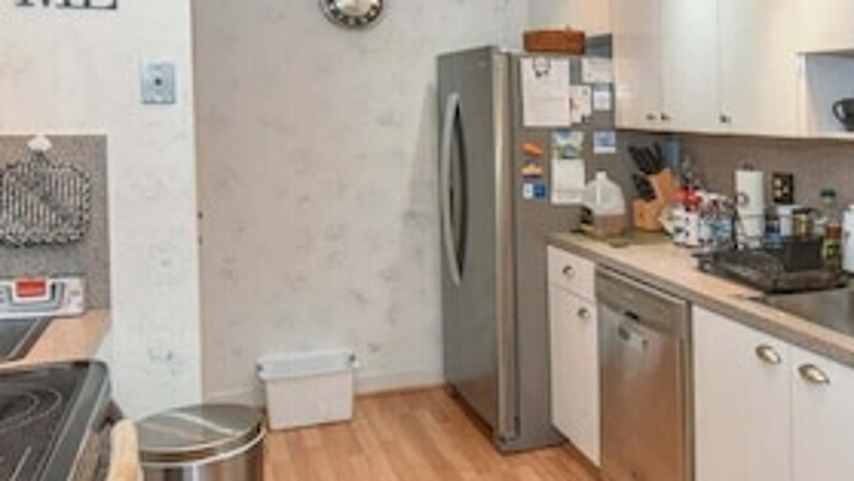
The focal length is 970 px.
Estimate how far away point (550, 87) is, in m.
3.953
